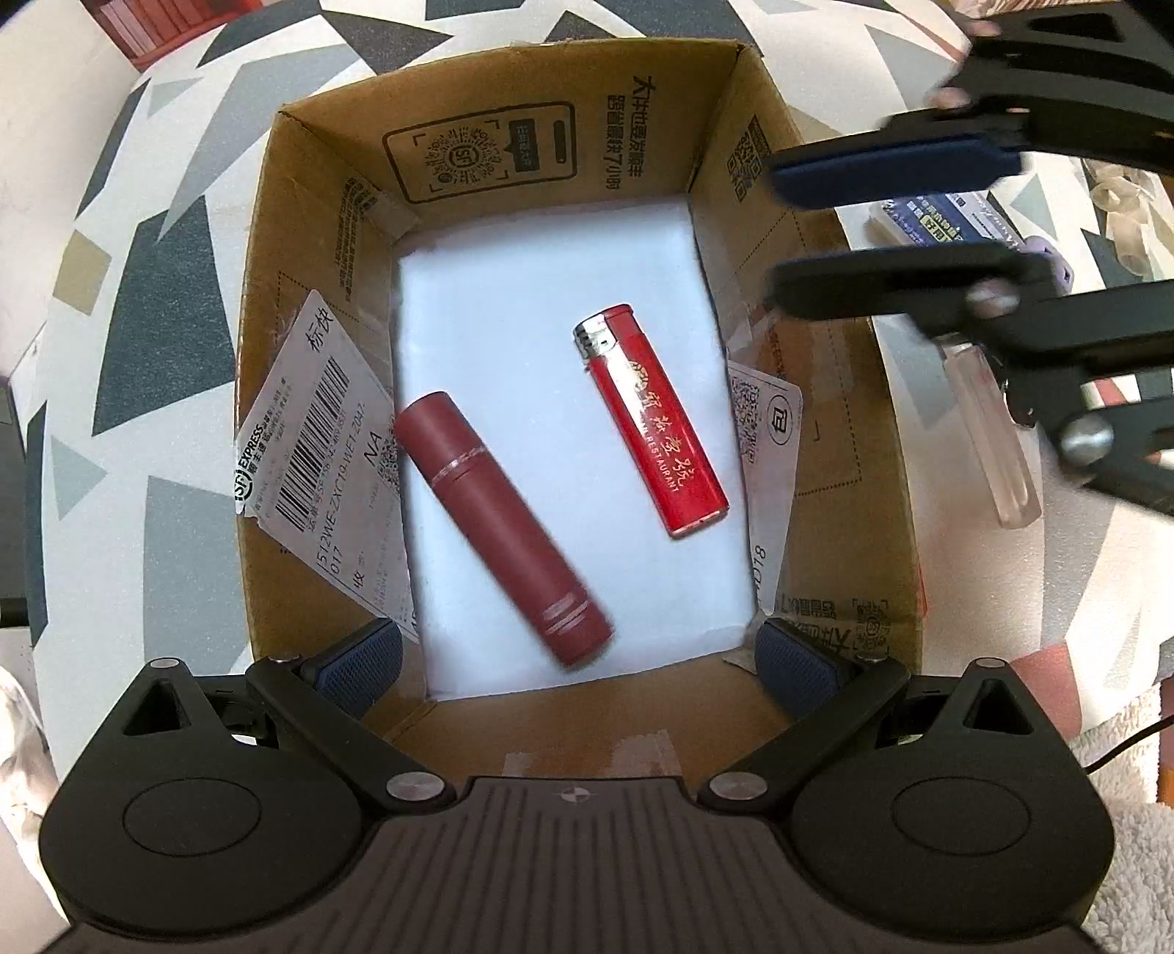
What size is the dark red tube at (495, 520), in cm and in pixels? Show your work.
Real span ≈ 11.0 cm
Edge pixels: (413, 403), (590, 655)
Span in the image = √((590 − 413)² + (655 − 403)²) = 308 px
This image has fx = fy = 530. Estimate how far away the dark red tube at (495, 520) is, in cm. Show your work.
Distance from the camera = focal length × real span ÷ span in the image = 530 × 11.0 ÷ 308 = 18.9 cm
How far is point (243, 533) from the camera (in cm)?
10.8
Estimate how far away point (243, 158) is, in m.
0.226
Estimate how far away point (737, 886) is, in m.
0.041
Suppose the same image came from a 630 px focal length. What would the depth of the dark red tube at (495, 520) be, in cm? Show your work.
Distance from the camera = focal length × real span ÷ span in the image = 630 × 11.0 ÷ 308 = 22.5 cm
